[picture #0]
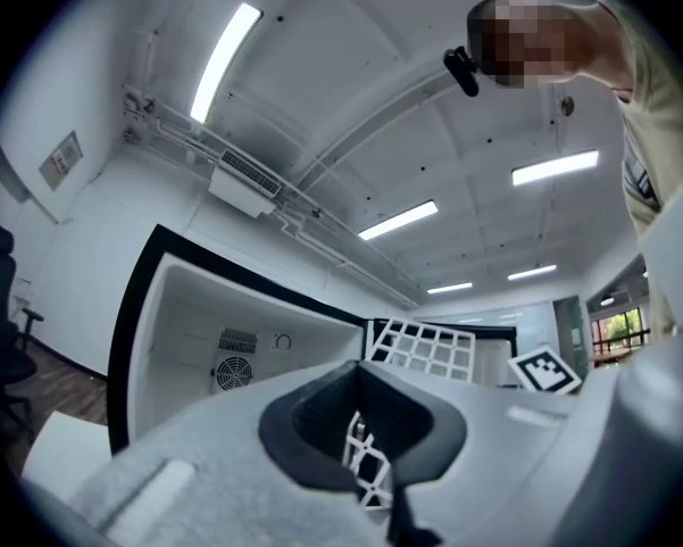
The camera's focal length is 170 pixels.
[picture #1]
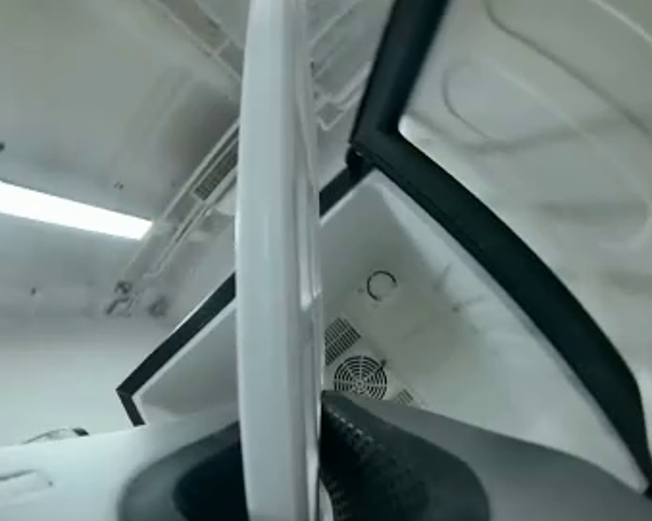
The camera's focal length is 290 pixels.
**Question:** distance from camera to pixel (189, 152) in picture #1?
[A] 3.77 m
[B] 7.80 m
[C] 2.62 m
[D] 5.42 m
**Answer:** [C]

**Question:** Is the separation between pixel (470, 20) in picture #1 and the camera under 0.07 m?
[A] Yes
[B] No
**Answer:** [B]

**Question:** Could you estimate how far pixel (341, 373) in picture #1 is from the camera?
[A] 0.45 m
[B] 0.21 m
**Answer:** [A]

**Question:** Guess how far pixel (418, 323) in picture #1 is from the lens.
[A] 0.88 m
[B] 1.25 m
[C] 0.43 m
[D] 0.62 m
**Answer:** [C]

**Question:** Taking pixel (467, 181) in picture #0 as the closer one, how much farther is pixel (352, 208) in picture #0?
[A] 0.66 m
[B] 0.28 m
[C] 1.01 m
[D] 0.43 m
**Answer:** [C]

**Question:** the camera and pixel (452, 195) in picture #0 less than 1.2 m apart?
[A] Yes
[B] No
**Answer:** [B]

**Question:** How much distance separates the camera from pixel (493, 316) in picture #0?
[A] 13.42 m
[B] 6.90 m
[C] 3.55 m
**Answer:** [C]

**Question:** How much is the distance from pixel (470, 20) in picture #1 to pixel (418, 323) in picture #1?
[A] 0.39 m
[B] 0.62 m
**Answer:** [A]

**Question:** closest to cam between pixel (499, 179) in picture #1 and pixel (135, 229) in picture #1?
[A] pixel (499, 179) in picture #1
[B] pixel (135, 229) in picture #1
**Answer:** [A]

